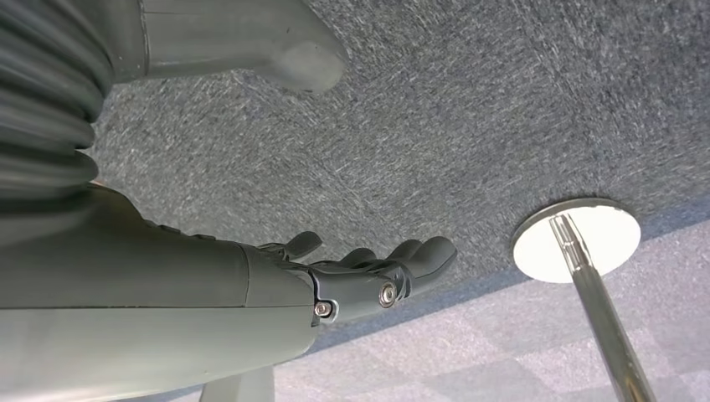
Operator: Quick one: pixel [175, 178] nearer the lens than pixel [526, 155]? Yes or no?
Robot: no
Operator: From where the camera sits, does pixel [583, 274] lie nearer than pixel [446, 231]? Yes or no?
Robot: yes
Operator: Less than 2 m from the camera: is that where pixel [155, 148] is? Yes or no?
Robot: yes
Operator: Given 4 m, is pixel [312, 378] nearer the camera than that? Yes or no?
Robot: yes
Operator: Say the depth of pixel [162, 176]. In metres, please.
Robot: roughly 1.047 m
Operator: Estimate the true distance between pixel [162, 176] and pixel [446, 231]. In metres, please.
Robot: roughly 0.802 m
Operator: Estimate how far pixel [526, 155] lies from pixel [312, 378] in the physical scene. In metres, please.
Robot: roughly 1.634 m
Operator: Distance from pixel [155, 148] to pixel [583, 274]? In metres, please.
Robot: roughly 1.075 m
